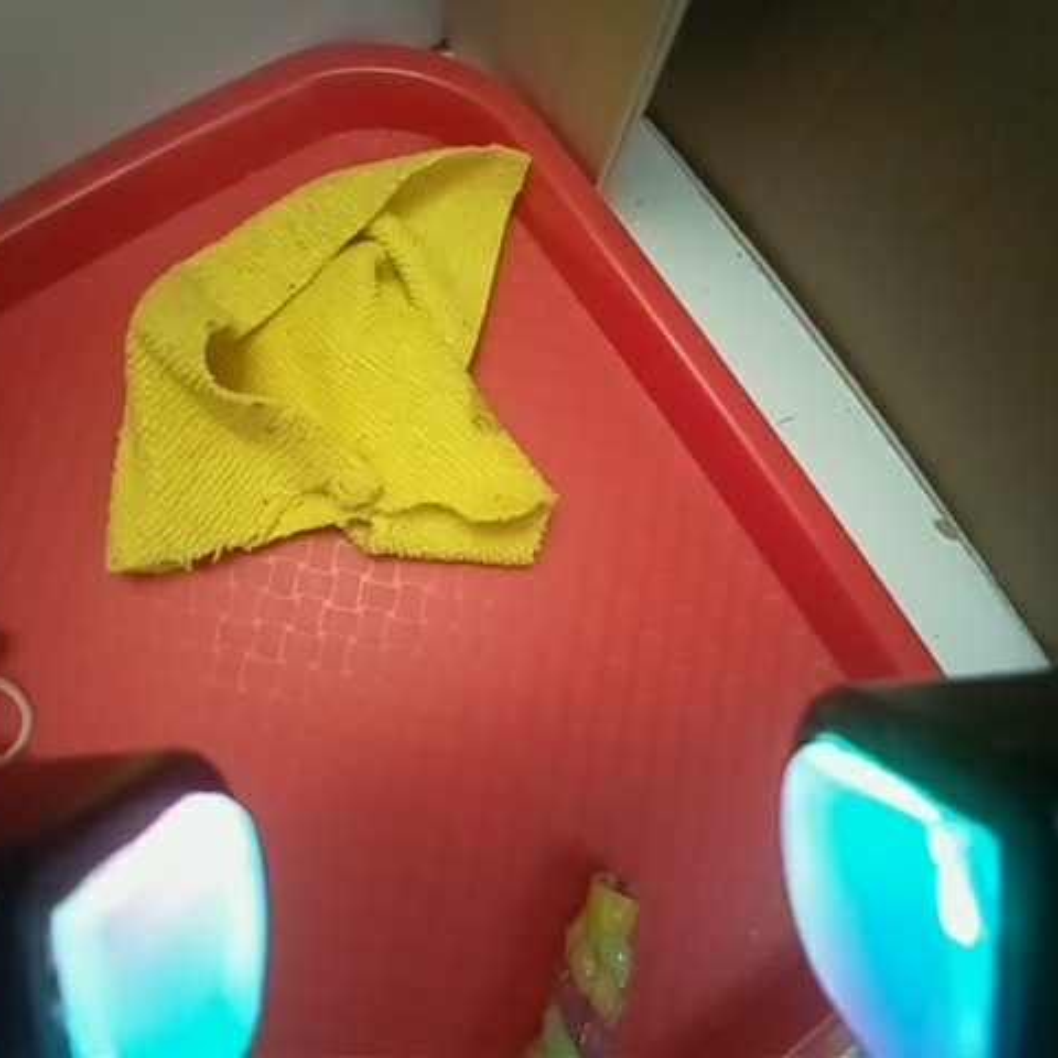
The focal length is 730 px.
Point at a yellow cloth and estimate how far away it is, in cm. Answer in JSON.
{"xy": [300, 391], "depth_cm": 18.5}
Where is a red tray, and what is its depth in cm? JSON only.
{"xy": [448, 739], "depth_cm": 18.7}
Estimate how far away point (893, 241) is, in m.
0.19
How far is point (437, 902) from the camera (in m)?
0.18
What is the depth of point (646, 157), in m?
0.23
